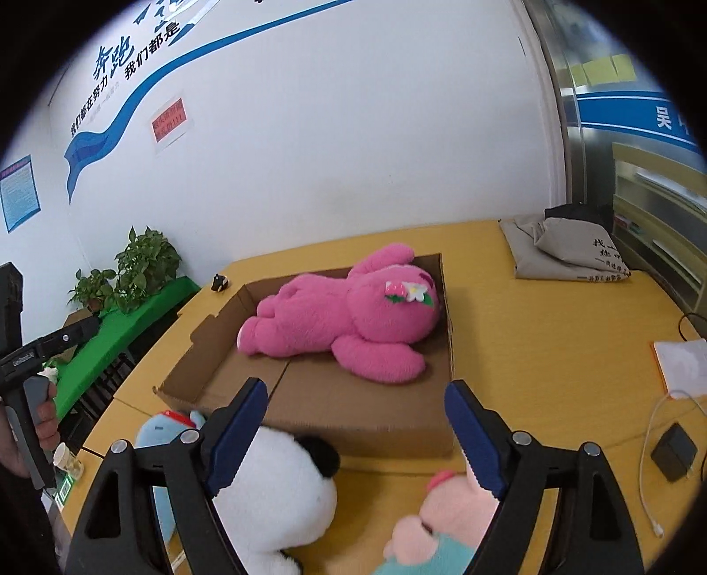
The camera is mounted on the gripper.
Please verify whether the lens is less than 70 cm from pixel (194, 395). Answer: yes
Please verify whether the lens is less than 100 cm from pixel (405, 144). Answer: yes
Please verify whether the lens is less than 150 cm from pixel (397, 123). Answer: yes
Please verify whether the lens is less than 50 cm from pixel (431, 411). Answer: yes
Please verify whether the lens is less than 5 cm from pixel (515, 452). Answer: no
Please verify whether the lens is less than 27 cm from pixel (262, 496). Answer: yes
